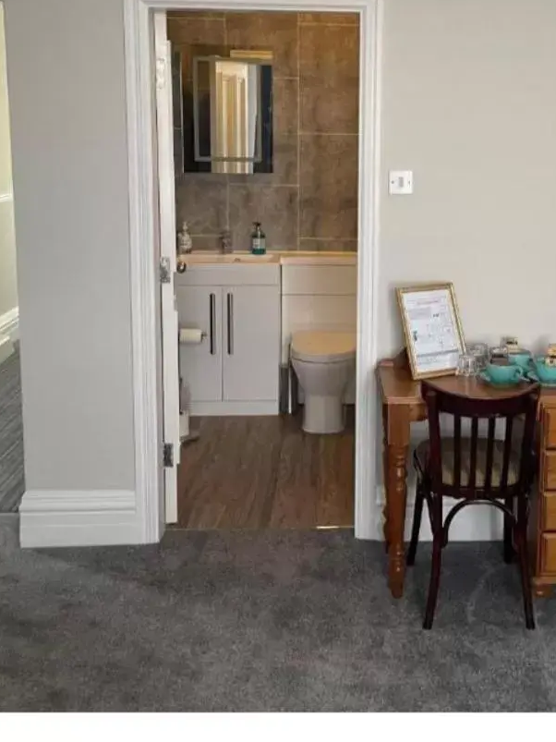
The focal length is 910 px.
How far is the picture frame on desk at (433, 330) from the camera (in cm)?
328.7
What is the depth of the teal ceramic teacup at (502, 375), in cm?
313.1
